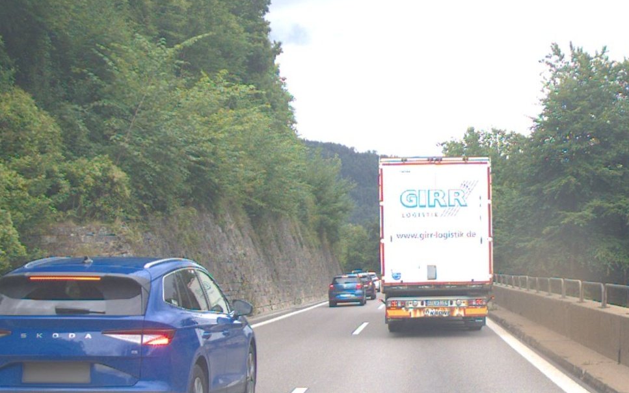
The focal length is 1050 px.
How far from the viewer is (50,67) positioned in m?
29.9

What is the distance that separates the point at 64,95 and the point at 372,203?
1020cm

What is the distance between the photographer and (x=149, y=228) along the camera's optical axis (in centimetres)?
2829

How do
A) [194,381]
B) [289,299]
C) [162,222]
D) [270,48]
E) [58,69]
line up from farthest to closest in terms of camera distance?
[270,48] > [289,299] > [58,69] > [162,222] > [194,381]

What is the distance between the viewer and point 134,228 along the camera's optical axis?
27.0 m

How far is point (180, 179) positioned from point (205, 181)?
91.0 inches

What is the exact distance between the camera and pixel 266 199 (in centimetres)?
4812

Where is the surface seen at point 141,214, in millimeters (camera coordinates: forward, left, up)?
(28526, 4531, -468)

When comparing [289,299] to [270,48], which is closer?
[289,299]

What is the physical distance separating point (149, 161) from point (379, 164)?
23.6 ft

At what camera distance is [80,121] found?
2686cm

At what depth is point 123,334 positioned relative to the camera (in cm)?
729

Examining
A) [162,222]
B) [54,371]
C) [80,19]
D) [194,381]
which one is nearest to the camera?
[54,371]

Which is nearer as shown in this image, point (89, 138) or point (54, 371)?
point (54, 371)

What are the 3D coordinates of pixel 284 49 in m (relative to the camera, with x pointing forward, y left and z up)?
(73.92, 1.99, 9.65)

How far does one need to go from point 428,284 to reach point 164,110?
8748 mm

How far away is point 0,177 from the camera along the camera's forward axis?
23.2 m

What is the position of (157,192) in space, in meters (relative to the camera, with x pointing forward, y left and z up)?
(29.90, 4.33, 0.10)

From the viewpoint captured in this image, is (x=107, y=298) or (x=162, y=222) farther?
(x=162, y=222)

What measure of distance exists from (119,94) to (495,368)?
15439 mm

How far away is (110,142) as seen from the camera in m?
28.0

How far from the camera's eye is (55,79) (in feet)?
98.9

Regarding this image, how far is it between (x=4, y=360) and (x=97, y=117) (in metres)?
20.8
